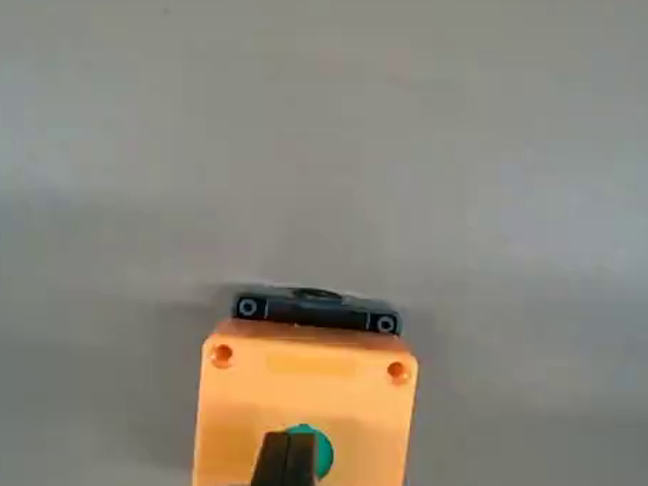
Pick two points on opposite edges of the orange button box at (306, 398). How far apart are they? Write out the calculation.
Physical size ≈ 6.8 cm
Endpoints: (199, 391), (414, 406)
Size in pixels = √((414 - 199)² + (406 - 391)²) = 216 px
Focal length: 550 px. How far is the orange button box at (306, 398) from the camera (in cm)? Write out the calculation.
Distance = focal length × physical size / size in pixels = 550 × 6.8 / 216 = 17.3 cm
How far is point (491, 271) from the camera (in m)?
0.256
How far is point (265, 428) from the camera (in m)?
0.174
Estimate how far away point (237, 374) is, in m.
0.172
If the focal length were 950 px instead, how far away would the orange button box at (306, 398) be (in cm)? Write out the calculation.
Distance = focal length × physical size / size in pixels = 950 × 6.8 / 216 = 29.9 cm
